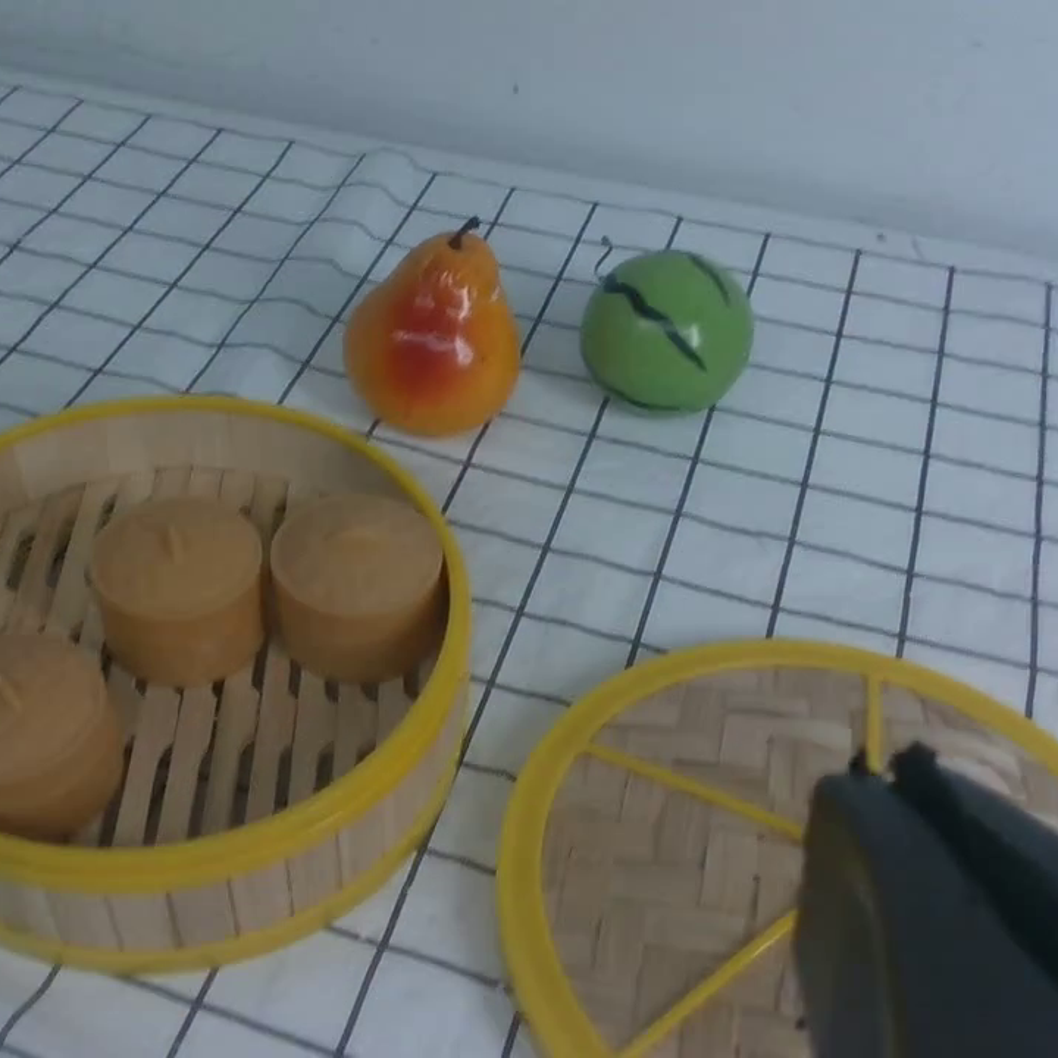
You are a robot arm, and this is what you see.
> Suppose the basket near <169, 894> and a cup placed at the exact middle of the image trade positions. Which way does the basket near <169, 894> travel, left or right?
right
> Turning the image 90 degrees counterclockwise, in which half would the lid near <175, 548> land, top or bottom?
bottom
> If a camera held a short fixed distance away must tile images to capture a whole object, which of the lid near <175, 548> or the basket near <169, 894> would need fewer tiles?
the lid
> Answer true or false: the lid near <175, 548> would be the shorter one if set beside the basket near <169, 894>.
true
